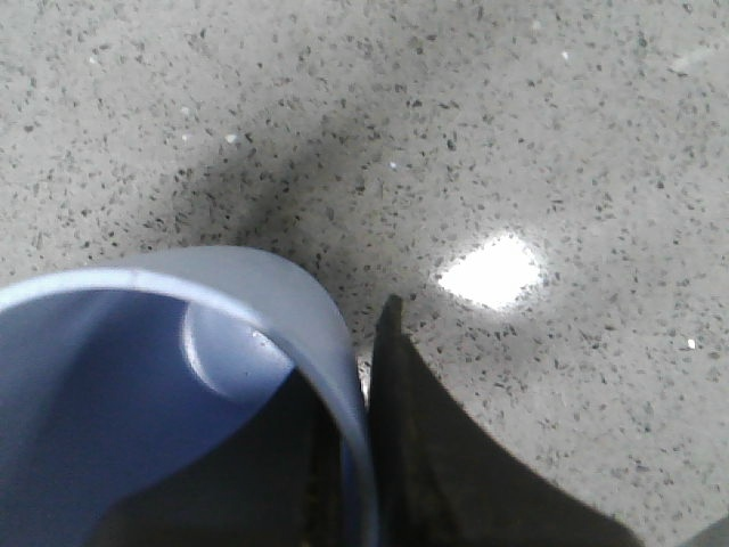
- point (x=207, y=18) depth from viewpoint: 18.8 centimetres
- point (x=378, y=198) camera range: 18.8 centimetres
- depth reading for point (x=677, y=525): 18.8 centimetres
- camera depth of point (x=656, y=431): 18.7 centimetres
- 3D distance between point (x=378, y=198) and point (x=677, y=525): 14.8 centimetres
